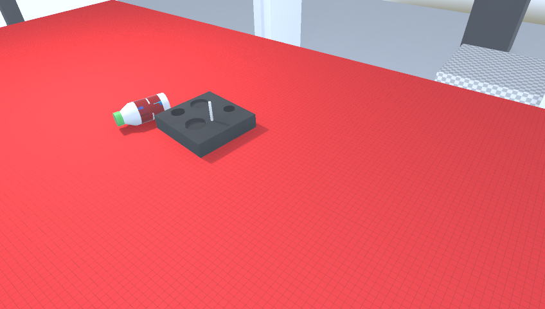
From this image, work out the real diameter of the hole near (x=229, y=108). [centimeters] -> 2.7
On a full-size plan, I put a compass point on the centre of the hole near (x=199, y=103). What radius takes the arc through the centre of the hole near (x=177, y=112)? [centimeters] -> 5.3
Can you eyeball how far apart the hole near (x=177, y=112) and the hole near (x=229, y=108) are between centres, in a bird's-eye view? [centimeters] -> 10.9
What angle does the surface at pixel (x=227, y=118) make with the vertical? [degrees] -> 90
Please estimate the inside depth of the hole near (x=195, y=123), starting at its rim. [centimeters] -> 0.9
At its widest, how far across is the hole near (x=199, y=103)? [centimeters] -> 4.2
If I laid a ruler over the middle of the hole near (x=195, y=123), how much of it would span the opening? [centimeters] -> 4.5
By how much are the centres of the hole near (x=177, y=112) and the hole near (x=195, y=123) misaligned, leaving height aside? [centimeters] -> 6.6
